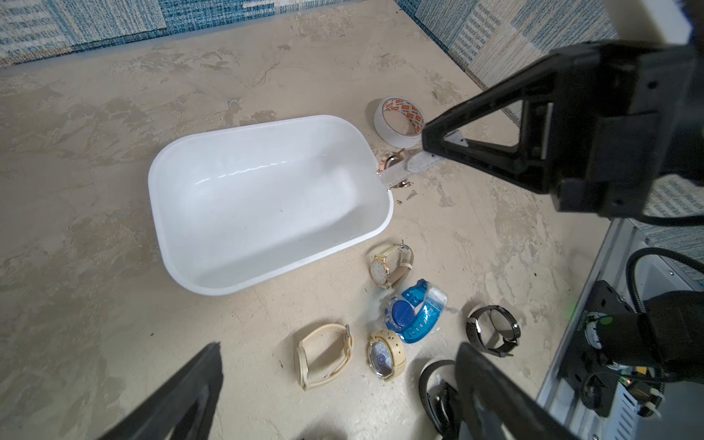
[request] Operator check: the tape roll near x=399, y=104 left or right of TCP?
[reply] right
[request] I need the approach-axis distance from the fingertips to the black watch. Give it in centimetres.
[reply] about 13.7 cm
[request] Still short of the tape roll near x=399, y=104 after the jaws advance 20 cm straight ahead?
[reply] yes
[request] How far laterally do the gripper fingers have to travel to be aligned with the black watch? Give it in centimetres.
[reply] right: 19.9 cm
